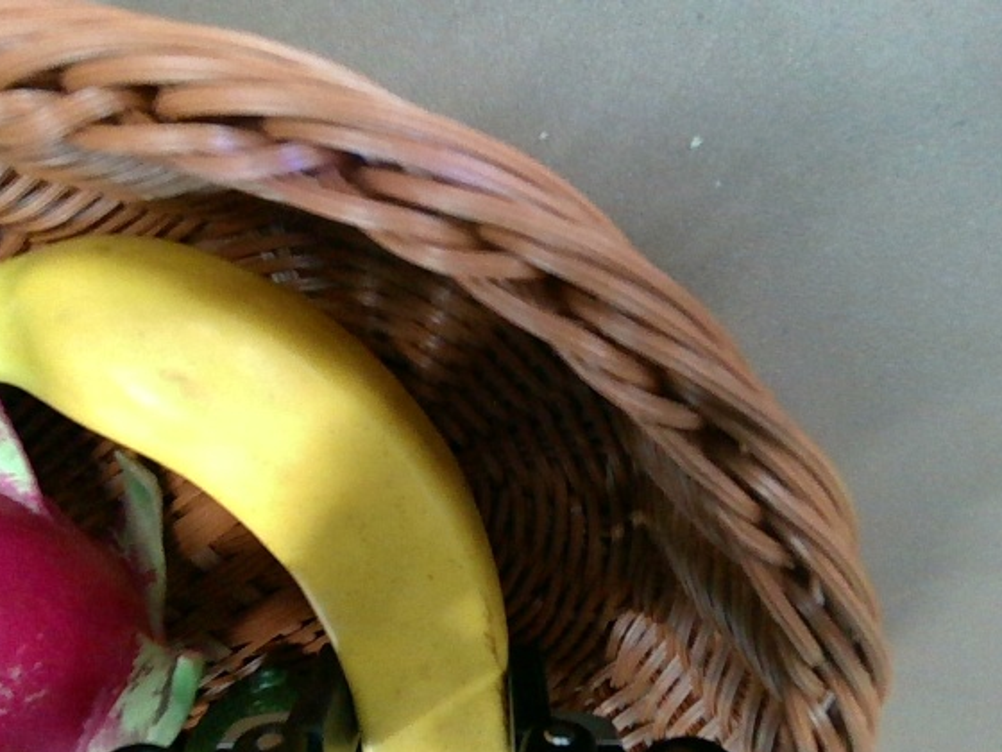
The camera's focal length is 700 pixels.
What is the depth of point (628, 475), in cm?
15.6
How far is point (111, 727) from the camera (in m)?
0.14
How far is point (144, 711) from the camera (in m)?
0.14
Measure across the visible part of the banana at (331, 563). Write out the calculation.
Real span ≈ 12.4 cm
Opposite edges: (25, 254), (509, 742)
Span in pixels = sqrt((509 - 25)^2 + (742 - 254)^2) = 687 px
